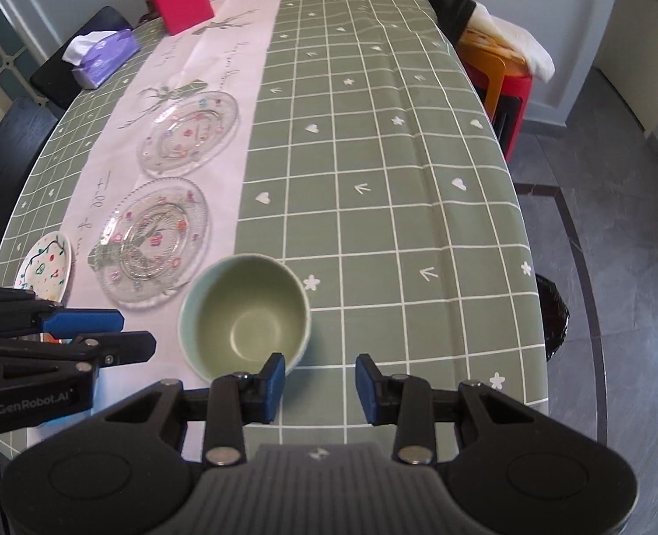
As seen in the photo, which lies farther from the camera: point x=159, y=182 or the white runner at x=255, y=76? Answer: the white runner at x=255, y=76
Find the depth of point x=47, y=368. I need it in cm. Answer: 8.8 centimeters
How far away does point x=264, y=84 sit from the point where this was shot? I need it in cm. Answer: 41.1 centimeters
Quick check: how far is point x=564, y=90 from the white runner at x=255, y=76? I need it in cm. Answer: 139.5 centimeters
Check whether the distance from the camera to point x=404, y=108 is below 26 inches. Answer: yes
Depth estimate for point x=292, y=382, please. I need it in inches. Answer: 9.7 inches
